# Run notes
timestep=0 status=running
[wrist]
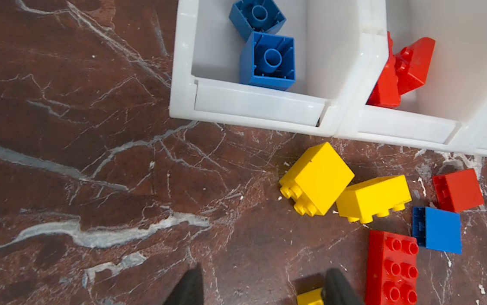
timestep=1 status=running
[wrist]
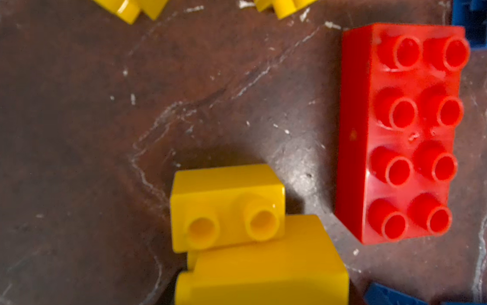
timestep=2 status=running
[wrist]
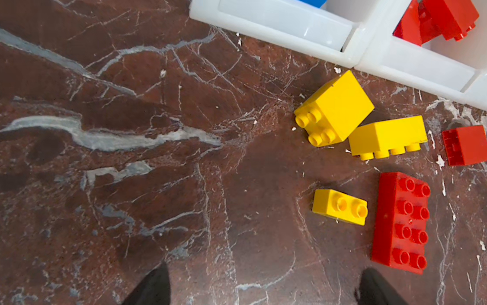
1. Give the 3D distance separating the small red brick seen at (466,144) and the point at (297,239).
17.9 cm
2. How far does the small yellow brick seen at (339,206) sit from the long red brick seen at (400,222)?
5.6 cm
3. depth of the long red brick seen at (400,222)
21.4 cm
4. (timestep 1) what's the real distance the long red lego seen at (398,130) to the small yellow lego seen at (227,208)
5.3 cm
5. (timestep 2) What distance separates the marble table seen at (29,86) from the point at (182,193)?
10.1 cm
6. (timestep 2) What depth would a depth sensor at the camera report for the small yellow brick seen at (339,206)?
19.7 cm
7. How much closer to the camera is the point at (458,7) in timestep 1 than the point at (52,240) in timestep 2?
6.7 cm
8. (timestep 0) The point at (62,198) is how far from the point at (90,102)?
6.0 cm
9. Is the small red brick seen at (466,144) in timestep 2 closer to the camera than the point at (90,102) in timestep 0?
no
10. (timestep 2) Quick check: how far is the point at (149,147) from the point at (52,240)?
6.5 cm
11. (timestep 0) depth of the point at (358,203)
21.4 cm
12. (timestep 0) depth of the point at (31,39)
20.4 cm
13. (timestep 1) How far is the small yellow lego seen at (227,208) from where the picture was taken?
8.2 cm
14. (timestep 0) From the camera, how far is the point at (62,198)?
19.9 cm
